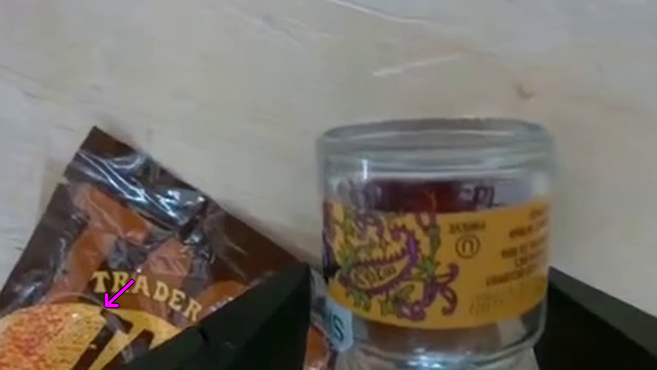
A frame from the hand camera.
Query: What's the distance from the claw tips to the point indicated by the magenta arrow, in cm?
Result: 7.6 centimeters.
